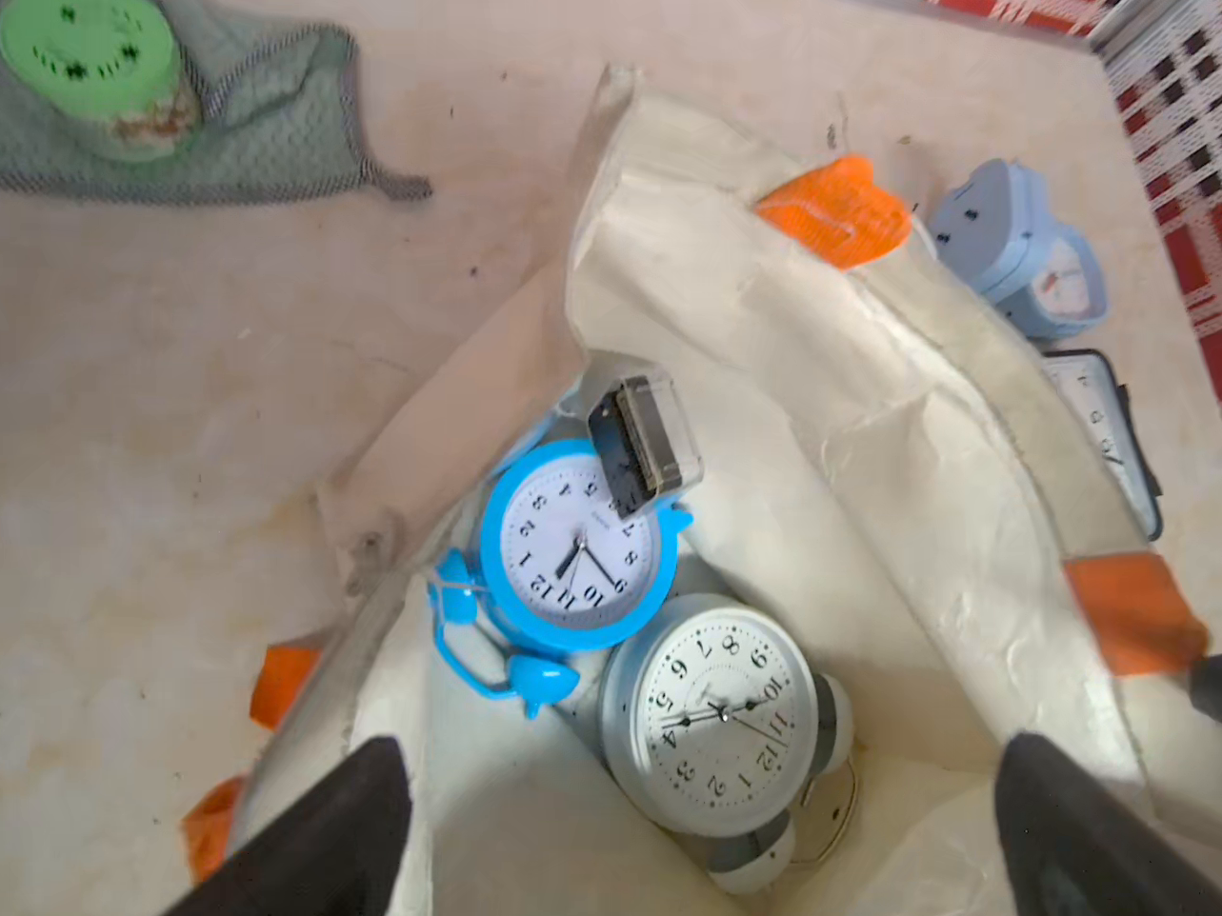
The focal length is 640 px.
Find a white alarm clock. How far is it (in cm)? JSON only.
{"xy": [714, 715], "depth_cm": 33.5}
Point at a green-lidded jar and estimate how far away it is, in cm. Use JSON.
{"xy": [93, 42], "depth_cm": 31.8}
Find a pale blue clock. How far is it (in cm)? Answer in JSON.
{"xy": [1025, 249], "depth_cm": 45.6}
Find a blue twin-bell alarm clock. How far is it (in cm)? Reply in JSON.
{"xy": [577, 547], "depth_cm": 34.6}
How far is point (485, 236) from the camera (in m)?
0.41
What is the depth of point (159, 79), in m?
0.33
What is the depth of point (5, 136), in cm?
33.1
